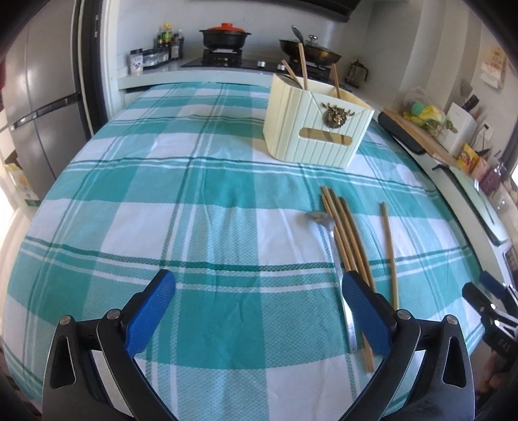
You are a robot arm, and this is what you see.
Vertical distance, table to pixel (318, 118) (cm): 8
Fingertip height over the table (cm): 6
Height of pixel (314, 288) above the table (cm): 0
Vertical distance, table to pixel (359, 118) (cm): 10
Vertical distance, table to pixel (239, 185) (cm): 0
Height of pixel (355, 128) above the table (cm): 8
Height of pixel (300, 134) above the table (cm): 5
